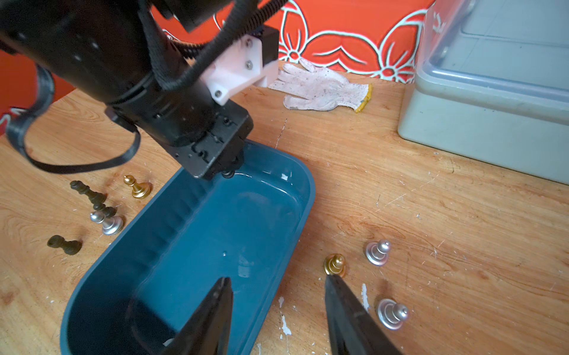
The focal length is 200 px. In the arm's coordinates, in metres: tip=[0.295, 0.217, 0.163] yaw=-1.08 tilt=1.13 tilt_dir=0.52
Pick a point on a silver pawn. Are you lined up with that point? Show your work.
Silver pawn: at (376, 249)
Spot straight below the gripper: (287, 316)
Gap right in the image ≈ 0.105 m
Gap up in the image ≈ 0.060 m
Image right, in the arm's axes = (cos(yaw), sin(yaw)) = (cos(-1.08), sin(-1.08)) = (0.471, -0.882)
Image up, in the arm's axes = (-sin(yaw), cos(yaw)) = (0.882, 0.471)
Move = gap right · image right + gap up · image up = 0.105 · (0.471, -0.882) + 0.060 · (0.882, 0.471) = (0.102, -0.064) m
Target = tip + move = (0.295, 0.217) + (0.102, -0.064) = (0.397, 0.153) m
Length of the move = √(0.102² + (-0.064)²) = 0.120 m
Lined up (within 0.02 m)? 0.120 ≥ 0.02, so no
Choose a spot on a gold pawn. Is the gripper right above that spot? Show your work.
Gold pawn: at (335, 263)
Spot straight below the gripper: (287, 316)
Gap right in the image ≈ 0.051 m
Gap up in the image ≈ 0.041 m
Image right, in the arm's axes = (cos(yaw), sin(yaw)) = (cos(-1.08), sin(-1.08)) = (0.471, -0.882)
Image up, in the arm's axes = (-sin(yaw), cos(yaw)) = (0.882, 0.471)
Move = gap right · image right + gap up · image up = 0.051 · (0.471, -0.882) + 0.041 · (0.882, 0.471) = (0.060, -0.026) m
Target = tip + move = (0.295, 0.217) + (0.060, -0.026) = (0.355, 0.191) m
Length of the move = √(0.060² + (-0.026)²) = 0.065 m
Lined up (within 0.02 m)? 0.065 ≥ 0.02, so no
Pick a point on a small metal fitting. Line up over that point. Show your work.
Small metal fitting: at (392, 311)
Spot straight below the gripper: (287, 316)
Gap right in the image ≈ 0.104 m
Gap up in the image ≈ 0.003 m
Image right, in the arm's axes = (cos(yaw), sin(yaw)) = (cos(-1.08), sin(-1.08)) = (0.471, -0.882)
Image up, in the arm's axes = (-sin(yaw), cos(yaw)) = (0.882, 0.471)
Move = gap right · image right + gap up · image up = 0.104 · (0.471, -0.882) + 0.003 · (0.882, 0.471) = (0.052, -0.090) m
Target = tip + move = (0.295, 0.217) + (0.052, -0.090) = (0.347, 0.127) m
Length of the move = √(0.052² + (-0.090)²) = 0.104 m
Lined up to begin with (within 0.02 m)? 0.104 ≥ 0.02, so no
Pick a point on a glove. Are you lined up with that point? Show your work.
Glove: at (324, 90)
Spot straight below the gripper: (287, 316)
Gap right in the image ≈ 0.084 m
Gap up in the image ≈ 0.360 m
Image right, in the arm's axes = (cos(yaw), sin(yaw)) = (cos(-1.08), sin(-1.08)) = (0.471, -0.882)
Image up, in the arm's axes = (-sin(yaw), cos(yaw)) = (0.882, 0.471)
Move = gap right · image right + gap up · image up = 0.084 · (0.471, -0.882) + 0.360 · (0.882, 0.471) = (0.357, 0.095) m
Target = tip + move = (0.295, 0.217) + (0.357, 0.095) = (0.652, 0.312) m
Length of the move = √(0.357² + 0.095²) = 0.369 m
Lined up (within 0.02 m)? 0.369 ≥ 0.02, so no
